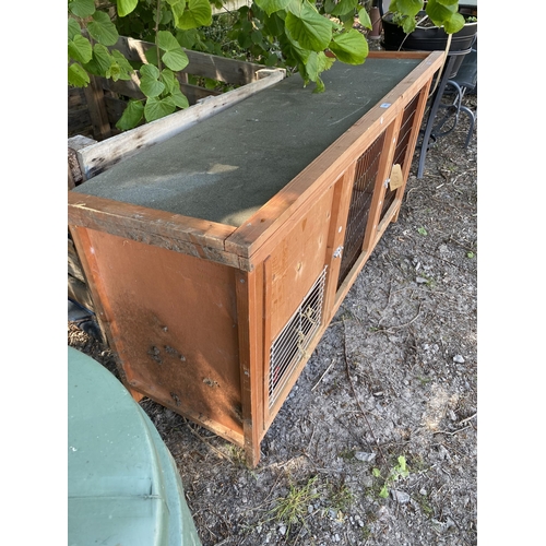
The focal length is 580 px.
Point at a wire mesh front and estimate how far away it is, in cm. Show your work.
Position in the image: (360, 205)
Edges: (339, 286), (383, 131)
Size in the image = √((383 - 339)² + (286 - 131)²) = 161 px
True size ≈ 51.0 cm
Depth = focal length · true size / size in the image = 580 · 51.0 / 161 = 183.7 cm
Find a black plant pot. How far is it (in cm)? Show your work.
Position in the image: (427, 38)
Edges: (383, 34), (473, 42)
Size in the image = √((473 - 383)² + (42 - 34)²) = 90 px
True size ≈ 37.0 cm
Depth = focal length · true size / size in the image = 580 · 37.0 / 90 = 238.4 cm
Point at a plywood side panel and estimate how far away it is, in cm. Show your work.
Position in the image: (174, 327)
Edges: (119, 237), (235, 434)
Size in the image = √((235 - 119)² + (434 - 237)²) = 229 px
True size ≈ 52.5 cm
Depth = focal length · true size / size in the image = 580 · 52.5 / 229 = 133.0 cm
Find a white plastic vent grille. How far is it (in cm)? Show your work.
Position in the image: (295, 337)
Edges: (269, 405), (327, 266)
Size in the image = √((327 - 269)² + (405 - 266)²) = 151 px
True size ≈ 40.3 cm
Depth = focal length · true size / size in the image = 580 · 40.3 / 151 = 154.8 cm
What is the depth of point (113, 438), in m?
0.95
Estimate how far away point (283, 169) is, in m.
1.29
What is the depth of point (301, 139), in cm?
142.3
